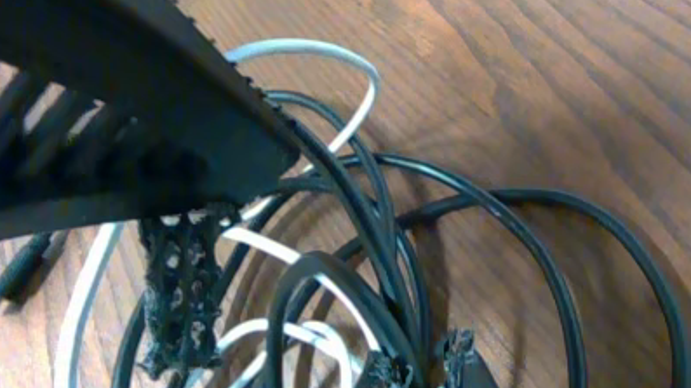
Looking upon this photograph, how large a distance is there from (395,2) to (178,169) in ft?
0.614

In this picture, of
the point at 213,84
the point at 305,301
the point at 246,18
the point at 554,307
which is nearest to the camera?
the point at 213,84

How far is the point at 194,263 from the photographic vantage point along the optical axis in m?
0.093

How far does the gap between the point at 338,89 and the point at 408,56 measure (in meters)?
0.031

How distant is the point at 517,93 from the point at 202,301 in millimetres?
142

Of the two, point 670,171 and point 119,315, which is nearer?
point 670,171

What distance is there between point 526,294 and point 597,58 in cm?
9.3

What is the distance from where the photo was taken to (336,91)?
0.228 m

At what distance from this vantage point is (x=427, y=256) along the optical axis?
17.5cm

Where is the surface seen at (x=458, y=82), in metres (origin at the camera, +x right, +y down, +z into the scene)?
(0.043, -0.042, 0.209)

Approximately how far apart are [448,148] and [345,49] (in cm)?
6.8

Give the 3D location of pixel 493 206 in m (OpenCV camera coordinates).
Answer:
(0.046, 0.004, 0.170)

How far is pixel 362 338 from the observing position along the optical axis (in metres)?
0.167

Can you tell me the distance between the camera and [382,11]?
0.244 metres

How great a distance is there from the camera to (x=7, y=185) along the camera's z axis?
0.071 meters

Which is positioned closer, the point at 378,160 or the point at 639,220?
the point at 639,220

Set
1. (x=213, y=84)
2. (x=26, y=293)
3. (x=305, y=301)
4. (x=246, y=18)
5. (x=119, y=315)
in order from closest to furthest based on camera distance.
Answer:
1. (x=213, y=84)
2. (x=305, y=301)
3. (x=119, y=315)
4. (x=26, y=293)
5. (x=246, y=18)

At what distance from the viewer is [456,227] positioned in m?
0.177

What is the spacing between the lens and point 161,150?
7.9 cm

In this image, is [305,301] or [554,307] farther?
[305,301]

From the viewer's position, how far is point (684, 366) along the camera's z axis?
131mm

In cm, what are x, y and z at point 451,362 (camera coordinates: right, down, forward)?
(1.5, 2.4, 7.9)
